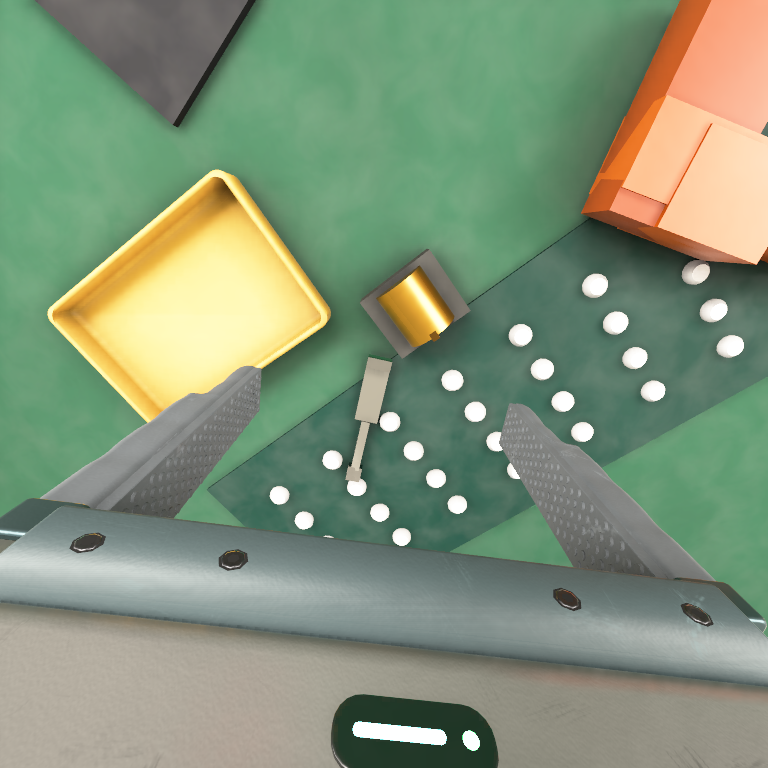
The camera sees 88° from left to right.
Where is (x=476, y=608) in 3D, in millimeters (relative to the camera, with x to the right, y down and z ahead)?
(15, 37, 65)

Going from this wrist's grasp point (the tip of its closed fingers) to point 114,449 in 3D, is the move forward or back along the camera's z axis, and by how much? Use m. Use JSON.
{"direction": "back", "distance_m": 0.096}

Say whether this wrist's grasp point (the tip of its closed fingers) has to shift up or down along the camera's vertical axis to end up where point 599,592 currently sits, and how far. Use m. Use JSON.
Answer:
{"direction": "down", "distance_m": 0.026}

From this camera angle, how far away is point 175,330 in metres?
0.359

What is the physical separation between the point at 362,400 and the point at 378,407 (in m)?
0.017

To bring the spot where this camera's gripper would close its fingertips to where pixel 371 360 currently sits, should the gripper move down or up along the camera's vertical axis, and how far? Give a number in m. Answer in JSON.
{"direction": "up", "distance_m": 0.033}

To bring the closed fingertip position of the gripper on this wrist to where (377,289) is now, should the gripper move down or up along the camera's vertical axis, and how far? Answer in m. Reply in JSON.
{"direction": "up", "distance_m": 0.089}

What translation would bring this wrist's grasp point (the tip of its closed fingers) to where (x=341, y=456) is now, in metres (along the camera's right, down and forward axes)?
(-0.043, 0.062, 0.192)

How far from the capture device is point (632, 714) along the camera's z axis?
0.052 metres

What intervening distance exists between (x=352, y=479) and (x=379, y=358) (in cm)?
13.1

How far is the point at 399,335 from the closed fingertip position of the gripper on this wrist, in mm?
139

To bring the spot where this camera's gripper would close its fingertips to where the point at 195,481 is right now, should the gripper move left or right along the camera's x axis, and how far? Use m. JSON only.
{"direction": "left", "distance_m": 0.064}

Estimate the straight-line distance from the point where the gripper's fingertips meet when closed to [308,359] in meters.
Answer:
0.181

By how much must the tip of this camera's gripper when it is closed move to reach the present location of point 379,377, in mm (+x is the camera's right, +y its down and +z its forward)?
(-4, -18, 157)

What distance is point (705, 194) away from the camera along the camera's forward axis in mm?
267

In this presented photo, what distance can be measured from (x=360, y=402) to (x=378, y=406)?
0.018 m

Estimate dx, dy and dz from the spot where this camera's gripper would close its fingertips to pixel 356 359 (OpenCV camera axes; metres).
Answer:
(-0.026, -0.035, 0.162)

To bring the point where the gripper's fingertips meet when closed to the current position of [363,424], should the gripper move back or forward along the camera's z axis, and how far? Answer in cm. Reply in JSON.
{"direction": "forward", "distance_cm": 17.2}

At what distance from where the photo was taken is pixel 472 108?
29.9 centimetres

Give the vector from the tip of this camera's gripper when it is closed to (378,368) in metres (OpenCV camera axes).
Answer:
(-0.005, -0.026, 0.150)
